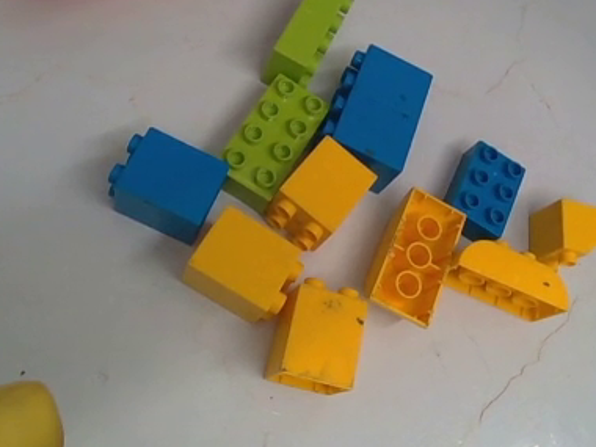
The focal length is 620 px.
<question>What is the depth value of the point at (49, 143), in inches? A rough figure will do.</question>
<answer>11 in, roughly.</answer>
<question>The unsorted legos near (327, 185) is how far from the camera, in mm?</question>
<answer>284 mm.</answer>
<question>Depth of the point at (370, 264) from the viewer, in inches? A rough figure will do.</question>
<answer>Its depth is about 12 in.</answer>
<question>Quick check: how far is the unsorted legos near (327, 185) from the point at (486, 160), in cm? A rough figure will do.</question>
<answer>It comes to 10 cm.</answer>
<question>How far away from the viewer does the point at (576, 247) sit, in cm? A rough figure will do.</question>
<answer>The depth is 31 cm.</answer>
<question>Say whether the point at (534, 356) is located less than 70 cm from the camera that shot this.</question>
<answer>yes</answer>
